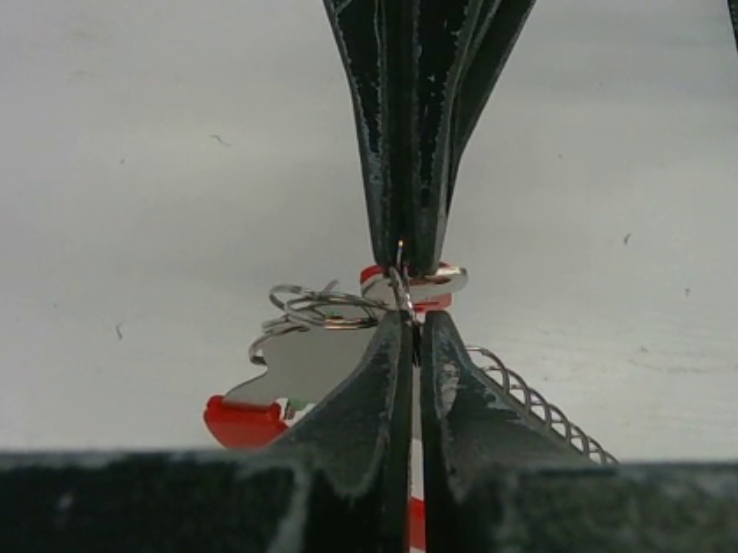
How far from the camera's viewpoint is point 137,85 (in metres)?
0.46

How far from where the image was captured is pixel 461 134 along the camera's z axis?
152mm

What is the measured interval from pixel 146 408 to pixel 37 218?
0.15 meters

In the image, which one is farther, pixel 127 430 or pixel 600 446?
pixel 127 430

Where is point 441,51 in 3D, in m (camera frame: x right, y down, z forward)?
(0.013, -0.039, 0.116)

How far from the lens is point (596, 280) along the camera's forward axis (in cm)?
31.7

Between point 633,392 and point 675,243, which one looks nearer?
point 633,392

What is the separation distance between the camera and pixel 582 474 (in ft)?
0.11

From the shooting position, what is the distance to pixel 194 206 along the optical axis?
384mm

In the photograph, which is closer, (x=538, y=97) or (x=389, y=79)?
(x=389, y=79)

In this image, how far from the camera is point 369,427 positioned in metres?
0.09

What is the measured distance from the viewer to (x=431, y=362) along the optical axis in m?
0.11

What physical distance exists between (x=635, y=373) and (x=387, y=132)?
20.5 centimetres

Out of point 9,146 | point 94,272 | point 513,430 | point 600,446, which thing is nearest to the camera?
point 513,430

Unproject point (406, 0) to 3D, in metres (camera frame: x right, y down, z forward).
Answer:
(0.006, -0.047, 0.113)

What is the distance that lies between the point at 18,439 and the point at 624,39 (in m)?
0.41

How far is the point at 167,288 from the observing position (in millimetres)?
349

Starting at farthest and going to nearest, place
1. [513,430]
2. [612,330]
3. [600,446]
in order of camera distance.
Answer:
[612,330] > [600,446] > [513,430]

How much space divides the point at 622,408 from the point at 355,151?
20.5cm

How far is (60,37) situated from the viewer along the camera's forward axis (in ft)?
1.69

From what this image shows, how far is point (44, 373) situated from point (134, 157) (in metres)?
0.15

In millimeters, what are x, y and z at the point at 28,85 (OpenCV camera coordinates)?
(-232, -131, 480)

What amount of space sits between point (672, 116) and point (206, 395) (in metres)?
0.29
